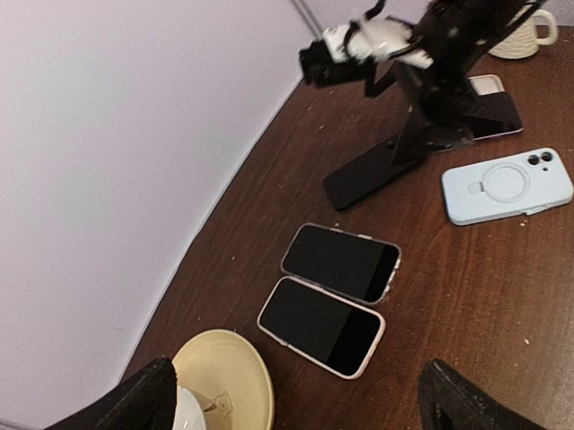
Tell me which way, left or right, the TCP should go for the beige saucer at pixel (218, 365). Left.
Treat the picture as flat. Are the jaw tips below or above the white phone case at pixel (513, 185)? Below.
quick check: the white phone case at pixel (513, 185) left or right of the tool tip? Right.
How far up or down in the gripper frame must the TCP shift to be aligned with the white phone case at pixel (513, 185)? 1.4 cm up.
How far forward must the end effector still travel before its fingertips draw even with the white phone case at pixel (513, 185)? 20.2 cm.
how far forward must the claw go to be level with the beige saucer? 19.0 cm.
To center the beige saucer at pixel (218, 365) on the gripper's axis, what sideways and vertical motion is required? 10.5 cm left, 23.3 cm down.
